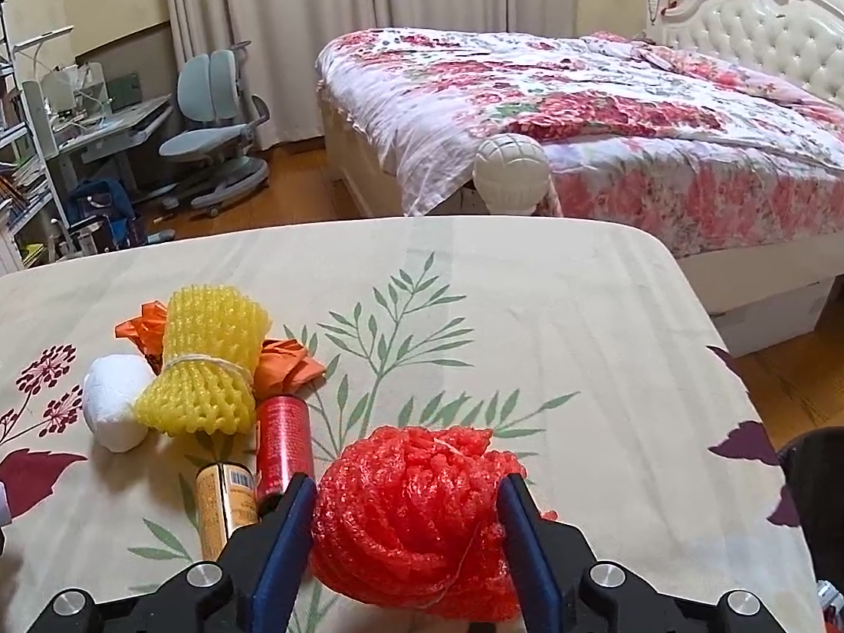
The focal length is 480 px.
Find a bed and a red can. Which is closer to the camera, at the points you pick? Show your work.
Bed: at (599, 103), depth ≈ 60.3 cm
Red can: at (284, 441), depth ≈ 18.0 cm
Depths: 18.0 < 60.3
Answer: red can
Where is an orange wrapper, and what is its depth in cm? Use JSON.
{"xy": [284, 365], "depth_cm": 22.2}
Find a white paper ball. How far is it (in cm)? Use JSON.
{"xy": [116, 402], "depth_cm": 18.5}
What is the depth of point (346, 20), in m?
2.138
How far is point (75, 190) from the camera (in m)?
1.560
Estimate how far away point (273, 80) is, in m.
2.272
